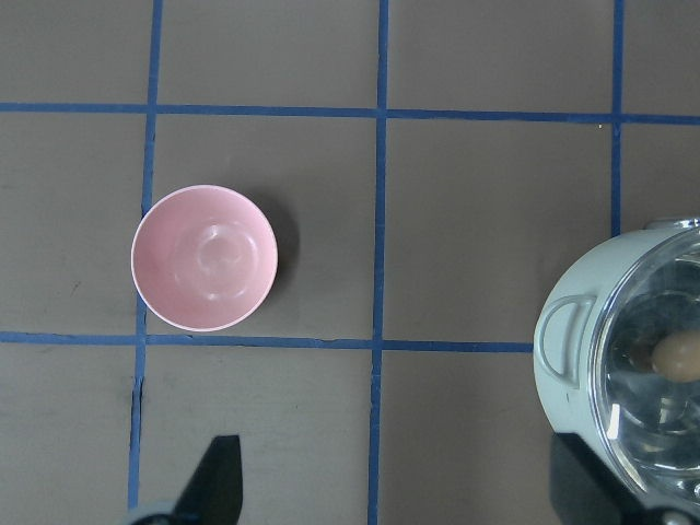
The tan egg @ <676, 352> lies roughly 15.0 inches from the fingertips.
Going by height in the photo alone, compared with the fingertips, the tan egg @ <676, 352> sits higher.
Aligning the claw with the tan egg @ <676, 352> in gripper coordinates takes 10.4 inches to the right and 1.9 inches down.
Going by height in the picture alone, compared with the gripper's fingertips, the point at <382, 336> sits higher.
